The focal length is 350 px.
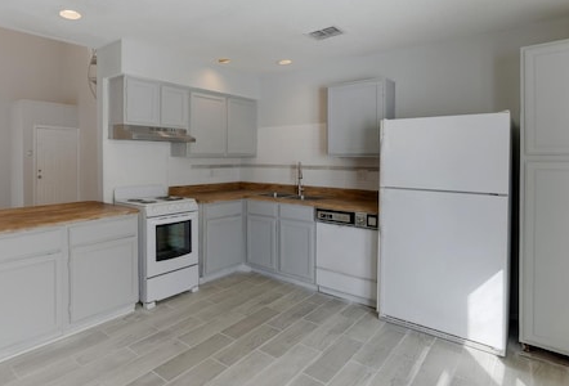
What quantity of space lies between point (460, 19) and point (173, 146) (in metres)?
3.02

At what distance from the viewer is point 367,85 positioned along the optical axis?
3.61 meters

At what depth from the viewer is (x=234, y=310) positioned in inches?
126

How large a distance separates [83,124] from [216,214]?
4.96 meters

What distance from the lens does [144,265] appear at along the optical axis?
3.09 metres

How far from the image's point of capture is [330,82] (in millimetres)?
4192

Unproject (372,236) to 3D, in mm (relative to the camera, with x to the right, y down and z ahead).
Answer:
(766, 376, 3321)

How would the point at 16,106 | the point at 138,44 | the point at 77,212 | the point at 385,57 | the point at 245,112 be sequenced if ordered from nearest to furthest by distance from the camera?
the point at 77,212 < the point at 138,44 < the point at 385,57 < the point at 245,112 < the point at 16,106

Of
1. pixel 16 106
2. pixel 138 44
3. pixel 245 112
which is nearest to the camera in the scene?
pixel 138 44

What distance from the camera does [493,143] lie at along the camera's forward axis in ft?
8.69

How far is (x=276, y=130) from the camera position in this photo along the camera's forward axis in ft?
15.3

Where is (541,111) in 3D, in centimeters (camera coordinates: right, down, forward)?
(169, -56, 256)

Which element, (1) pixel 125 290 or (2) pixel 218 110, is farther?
(2) pixel 218 110

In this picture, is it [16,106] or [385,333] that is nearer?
[385,333]

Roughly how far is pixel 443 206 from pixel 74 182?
727cm

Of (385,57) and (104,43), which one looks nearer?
(104,43)

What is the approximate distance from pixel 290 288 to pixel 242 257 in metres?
0.72

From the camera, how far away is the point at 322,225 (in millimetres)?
3599

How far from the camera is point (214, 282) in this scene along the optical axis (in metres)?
3.85

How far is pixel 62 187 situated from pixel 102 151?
477 cm

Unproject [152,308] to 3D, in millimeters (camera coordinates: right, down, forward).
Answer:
(-1210, 1042, 3146)

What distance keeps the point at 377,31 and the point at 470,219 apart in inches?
68.1

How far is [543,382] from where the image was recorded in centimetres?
245
